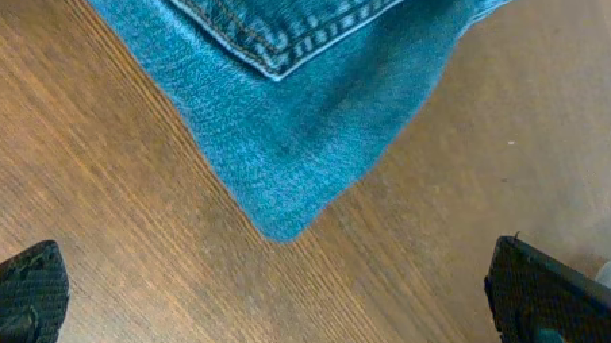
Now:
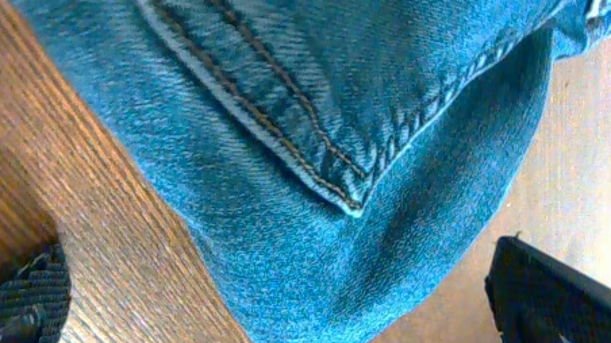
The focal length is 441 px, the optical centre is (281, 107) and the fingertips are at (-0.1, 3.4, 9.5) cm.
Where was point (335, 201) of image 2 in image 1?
[252, 63]
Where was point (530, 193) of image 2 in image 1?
[538, 136]
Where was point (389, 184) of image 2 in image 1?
[319, 74]
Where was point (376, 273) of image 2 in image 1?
[312, 134]
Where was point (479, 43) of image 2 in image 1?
out of view
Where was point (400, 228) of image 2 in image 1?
[332, 106]
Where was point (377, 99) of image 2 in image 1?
[284, 4]
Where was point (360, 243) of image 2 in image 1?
[296, 114]
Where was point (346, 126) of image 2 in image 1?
[253, 14]
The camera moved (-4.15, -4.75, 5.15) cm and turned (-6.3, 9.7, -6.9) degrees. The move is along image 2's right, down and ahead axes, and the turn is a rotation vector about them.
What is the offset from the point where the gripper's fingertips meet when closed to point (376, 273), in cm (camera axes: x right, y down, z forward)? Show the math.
In image 1: (312, 134)
Lens distortion: small
Without the rotation = (312, 134) rotated by (6.3, -9.7, 6.9) degrees = (237, 84)
Parallax in y = 84 - 273 = -189 px
Pixels from centre = 84 - 107 = -23 px
Depth = (focal length * move down - pixels from centre * move ahead) / parallax = (441 * (-4.75) - (-23) * 5.15) / (-189) = (-2094.75 - (-118.45)) / (-189) = -1976.3 / (-189) = 10.5 cm
Right of the camera = (x - centre x) * depth / focal length = (376 - 281) * 10.5 / 441 = 2.3 cm
Down from the camera = (y - centre y) * depth / focal length = (273 - 107) * 10.5 / 441 = 4.0 cm
Offset = (right, down, depth) - fingertips = (2.3, 4.0, 10.5) - (-0.1, 3.4, 9.5) = (2.4, 0.6, 1.0) cm
Between the fingers? maybe
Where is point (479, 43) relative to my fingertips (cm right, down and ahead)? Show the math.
In image 1: out of view, so can't triangulate
Depth ≈ 12.3 cm
Right of the camera = (x - centre x) * depth / focal length = (479 - 281) * 12.3 / 441 = 5.5 cm
Down from the camera = (y - centre y) * depth / focal length = (43 - 107) * 12.3 / 441 = -1.8 cm
Offset = (right, down, depth) - fingertips = (5.5, -1.8, 12.3) - (-0.1, 3.4, 9.5) = (5.6, -5.2, 2.8) cm
Between the fingers? no
